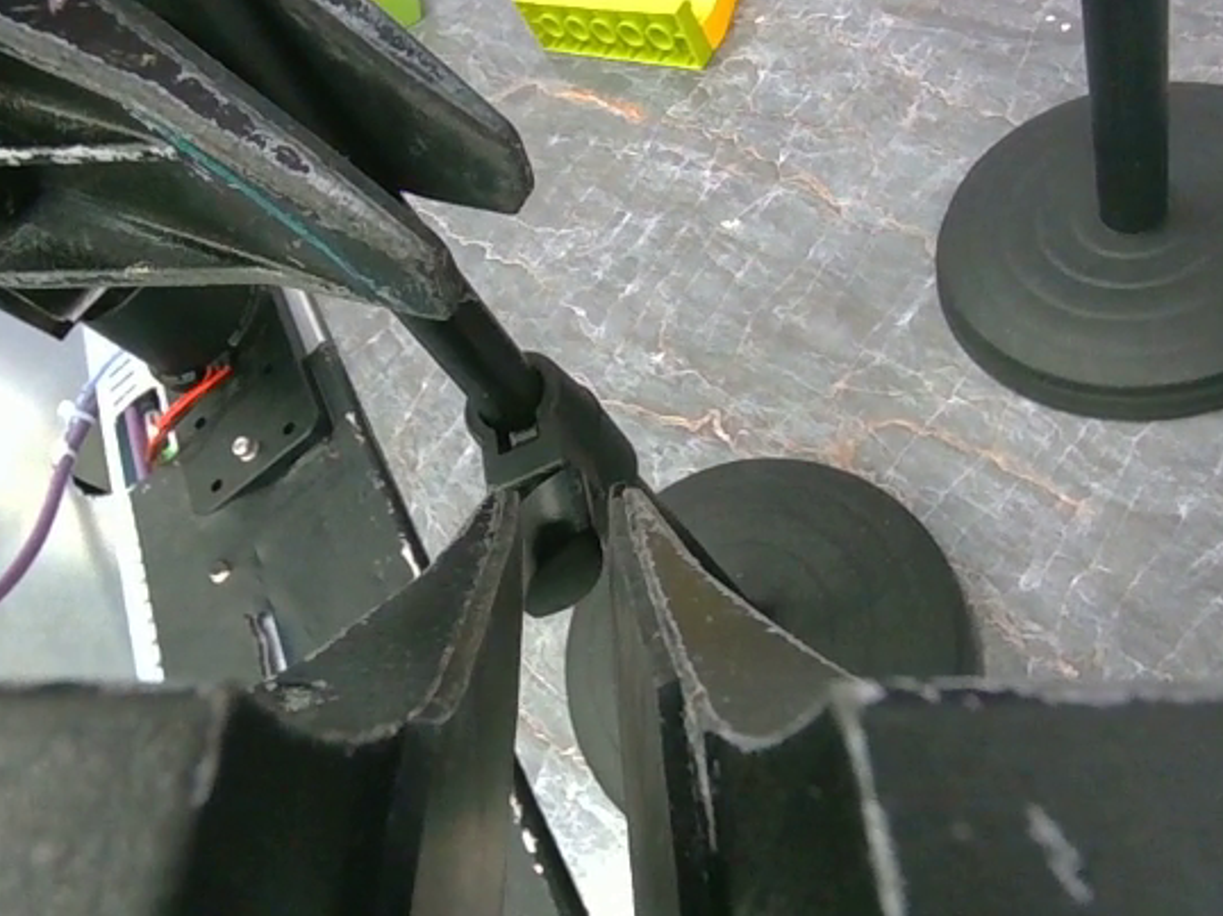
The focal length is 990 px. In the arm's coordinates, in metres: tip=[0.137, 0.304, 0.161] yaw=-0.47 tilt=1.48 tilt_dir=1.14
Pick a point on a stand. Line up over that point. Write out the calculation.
Stand: pixel (1158, 228)
Spot straight below the gripper: (820, 736)
Offset right in the image ≈ 0.116 m
Offset up in the image ≈ 0.116 m
Image right, in the arm's axes = (cos(yaw), sin(yaw)) = (cos(-0.47), sin(-0.47)) = (0.892, -0.453)
Image up, in the arm's axes = (-sin(yaw), cos(yaw)) = (0.453, 0.892)
Move = offset right · image right + offset up · image up = 0.116 · (0.892, -0.453) + 0.116 · (0.453, 0.892) = (0.156, 0.051) m
New position = tip + move = (0.137, 0.304) + (0.156, 0.051) = (0.293, 0.355) m
Distance to move = √(0.156² + 0.051²) = 0.164 m
Lined up already (within 0.02 m)? 0.164 ≥ 0.02, so no
